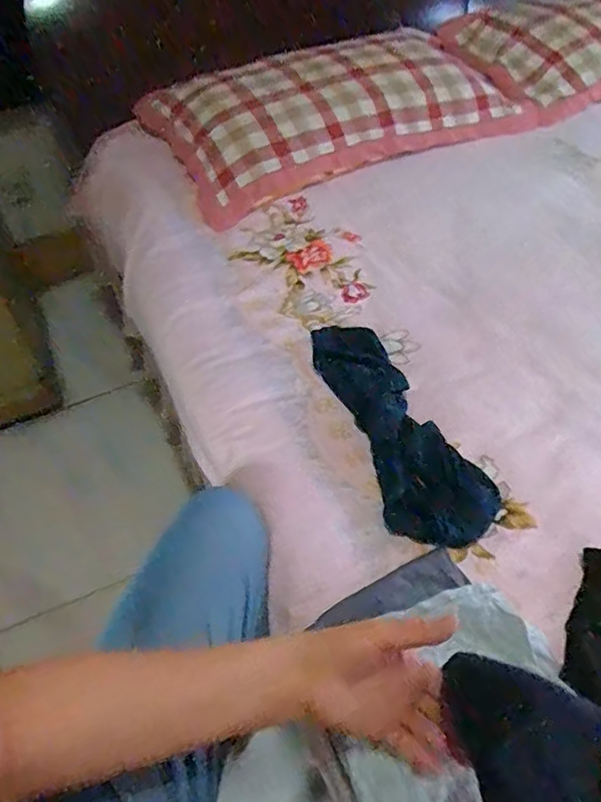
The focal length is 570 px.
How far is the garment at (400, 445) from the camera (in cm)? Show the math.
Opposite edges: (312, 330), (478, 541)
Physical size ≈ 35.5 cm
Size in the image = √((478 − 312)² + (541 − 330)²) = 268 px
Distance from the camera = focal length × physical size / size in the image = 570 × 35.5 / 268 = 75.5 cm
